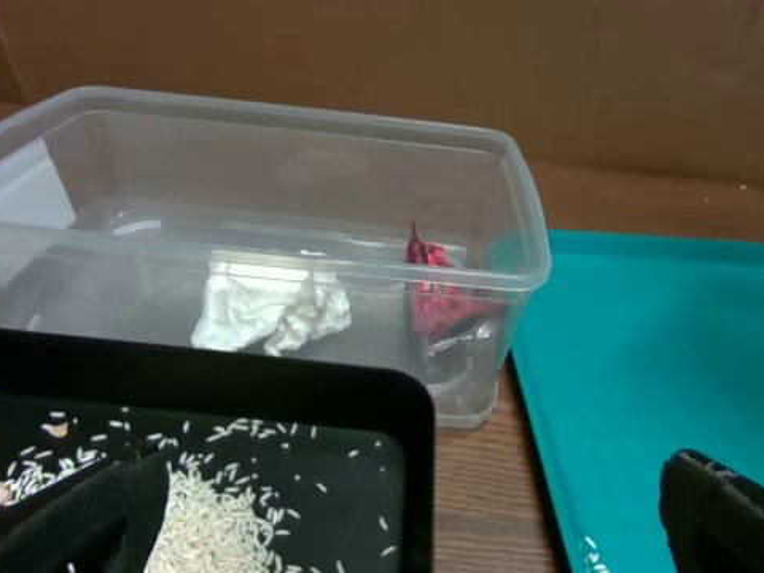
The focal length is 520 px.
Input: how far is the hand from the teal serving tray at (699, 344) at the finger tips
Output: 34.2 cm.
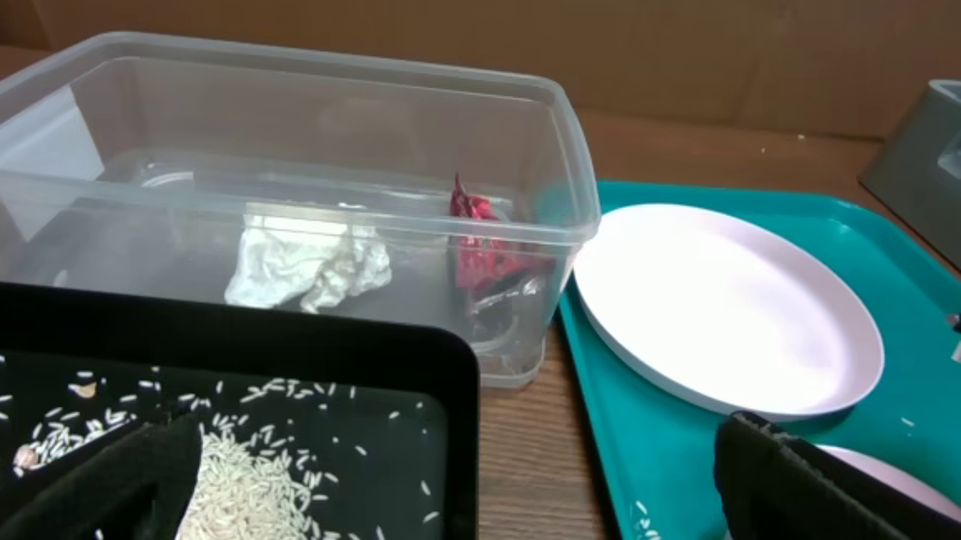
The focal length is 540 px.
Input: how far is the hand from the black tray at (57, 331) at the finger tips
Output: 26.4 cm.
